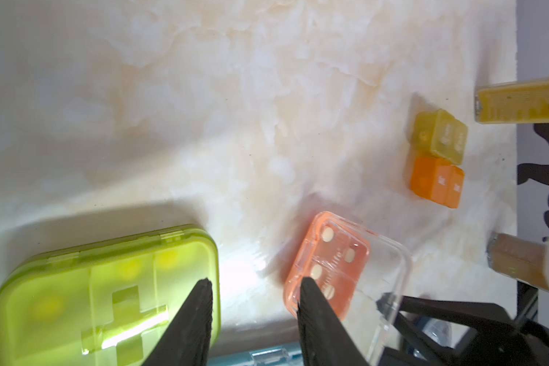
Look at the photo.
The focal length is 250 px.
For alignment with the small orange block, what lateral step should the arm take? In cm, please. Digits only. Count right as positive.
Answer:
19.2
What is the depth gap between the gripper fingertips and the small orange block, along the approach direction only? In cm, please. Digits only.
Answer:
15.3
